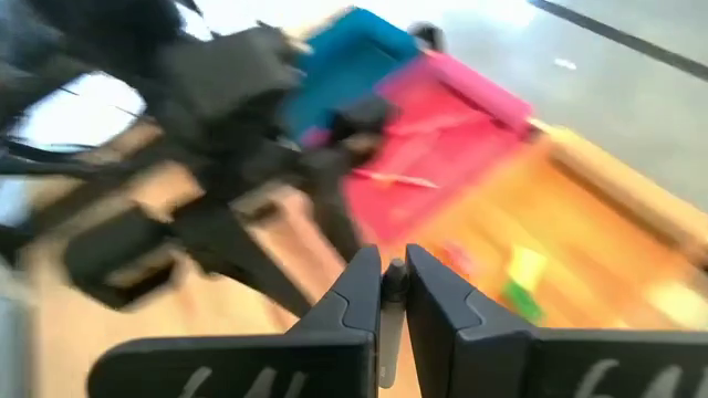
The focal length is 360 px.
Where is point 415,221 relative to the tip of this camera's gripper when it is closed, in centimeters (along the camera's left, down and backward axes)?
(-6.1, 1.0, -36.4)

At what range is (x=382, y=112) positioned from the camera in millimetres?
221

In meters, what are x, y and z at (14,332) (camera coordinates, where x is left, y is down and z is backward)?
(0.515, 0.196, -0.528)

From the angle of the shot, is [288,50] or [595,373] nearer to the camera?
[595,373]

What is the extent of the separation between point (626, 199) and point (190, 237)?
44.2cm

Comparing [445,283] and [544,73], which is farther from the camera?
[544,73]

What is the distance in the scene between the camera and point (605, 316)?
1.205ft

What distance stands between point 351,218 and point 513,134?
37.5 centimetres

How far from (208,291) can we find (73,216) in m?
0.332

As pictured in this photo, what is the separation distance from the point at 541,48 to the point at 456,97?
32.1 cm

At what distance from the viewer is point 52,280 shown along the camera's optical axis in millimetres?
567

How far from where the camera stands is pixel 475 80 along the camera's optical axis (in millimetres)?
519

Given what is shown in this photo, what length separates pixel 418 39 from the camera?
577mm

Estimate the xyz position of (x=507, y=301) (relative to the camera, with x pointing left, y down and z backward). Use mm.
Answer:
(-162, 113, -397)

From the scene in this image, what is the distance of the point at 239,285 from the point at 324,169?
1.146ft

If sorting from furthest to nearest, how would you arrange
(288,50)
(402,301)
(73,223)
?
(73,223) > (288,50) > (402,301)

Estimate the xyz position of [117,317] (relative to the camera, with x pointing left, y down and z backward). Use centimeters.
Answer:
(34.5, 16.7, -50.2)

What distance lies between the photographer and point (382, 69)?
25.30 inches

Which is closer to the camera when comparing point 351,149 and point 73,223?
point 351,149

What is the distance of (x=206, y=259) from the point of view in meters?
0.189

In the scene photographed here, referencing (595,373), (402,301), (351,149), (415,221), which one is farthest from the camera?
(415,221)

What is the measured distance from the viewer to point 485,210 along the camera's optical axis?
0.458 m

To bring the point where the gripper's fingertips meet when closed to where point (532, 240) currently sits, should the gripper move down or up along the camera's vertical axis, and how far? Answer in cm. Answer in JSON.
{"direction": "down", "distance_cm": 3.0}

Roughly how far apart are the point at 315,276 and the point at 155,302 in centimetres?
23.9

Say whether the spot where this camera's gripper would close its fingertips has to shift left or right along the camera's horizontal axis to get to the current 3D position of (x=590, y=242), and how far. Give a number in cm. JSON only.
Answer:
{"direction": "right", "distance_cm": 25.2}

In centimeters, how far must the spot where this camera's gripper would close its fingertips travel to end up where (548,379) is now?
7.4

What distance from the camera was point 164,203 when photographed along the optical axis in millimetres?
597
